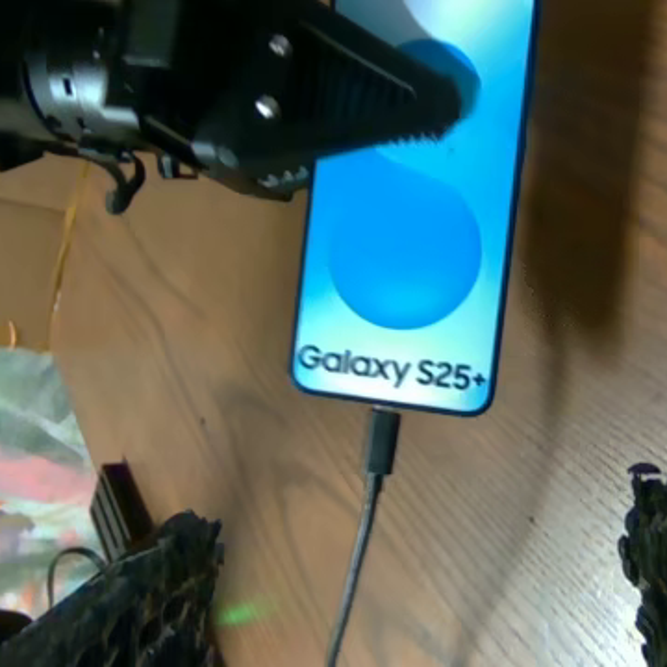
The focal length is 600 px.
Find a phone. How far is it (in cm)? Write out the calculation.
Location: (404, 275)
Edges: (314, 186), (513, 210)
Span in the image = sqrt((513 - 314)**2 + (210 - 186)**2) = 200 px
Actual span ~ 6.8 cm
Distance = focal length * actual span / span in the image = 600 * 6.8 / 200 = 20.4 cm
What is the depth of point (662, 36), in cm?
22.3
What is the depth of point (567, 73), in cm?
25.1
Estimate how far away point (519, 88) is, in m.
0.196
